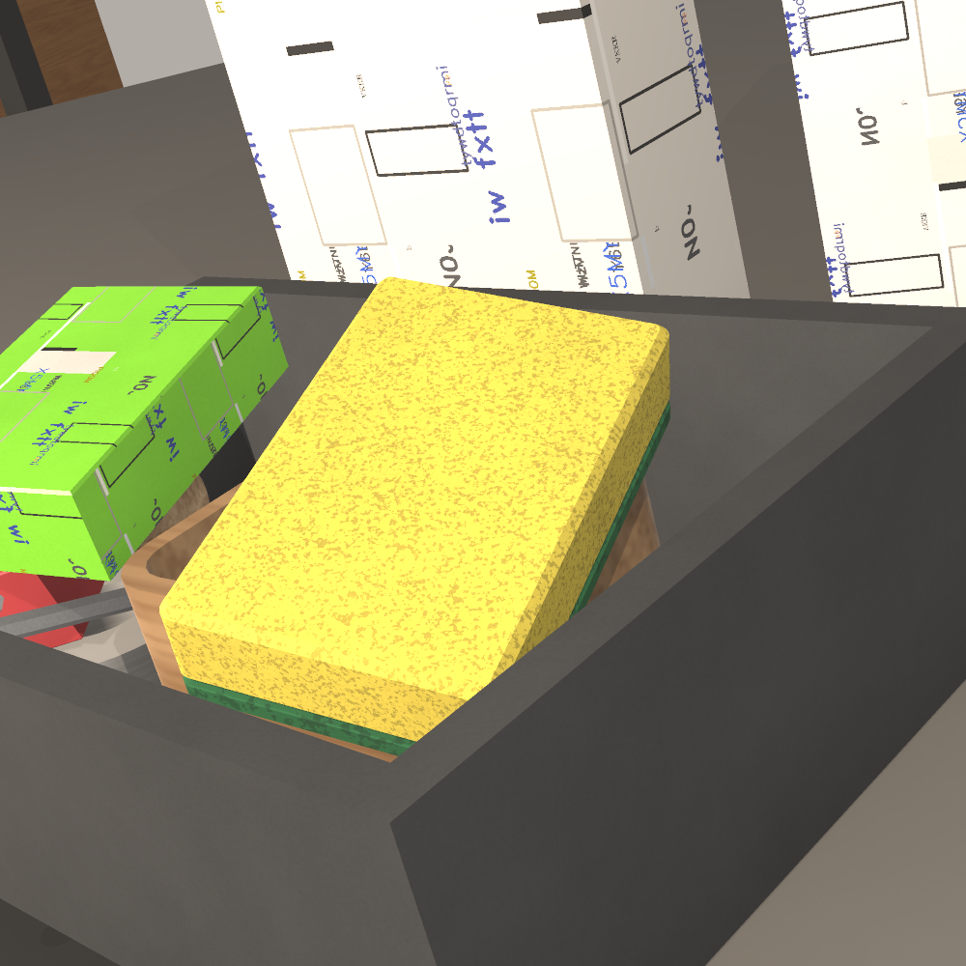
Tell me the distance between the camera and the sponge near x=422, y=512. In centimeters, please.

It's roughly 33.3 cm from the lens.

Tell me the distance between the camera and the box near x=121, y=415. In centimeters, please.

It's roughly 42.3 cm from the lens.

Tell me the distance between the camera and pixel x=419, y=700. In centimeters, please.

It's roughly 30.7 cm from the lens.

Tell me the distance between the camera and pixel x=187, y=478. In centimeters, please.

It's roughly 44.0 cm from the lens.

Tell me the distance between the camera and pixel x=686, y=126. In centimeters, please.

It's roughly 53.1 cm from the lens.

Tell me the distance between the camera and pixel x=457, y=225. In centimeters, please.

It's roughly 55.8 cm from the lens.

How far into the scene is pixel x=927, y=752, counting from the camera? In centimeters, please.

Pixel x=927, y=752 sits about 35.4 cm away.

